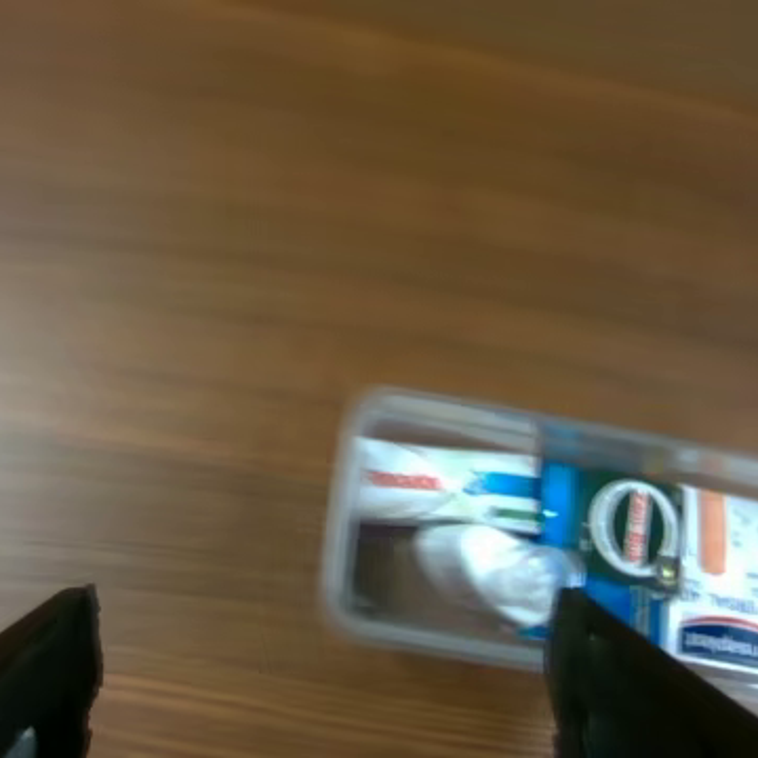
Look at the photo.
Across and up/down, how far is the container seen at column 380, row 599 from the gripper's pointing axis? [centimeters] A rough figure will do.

3 centimeters to the right; 25 centimeters down.

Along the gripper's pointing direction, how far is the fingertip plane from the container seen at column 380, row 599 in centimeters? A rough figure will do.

Around 26 centimeters.

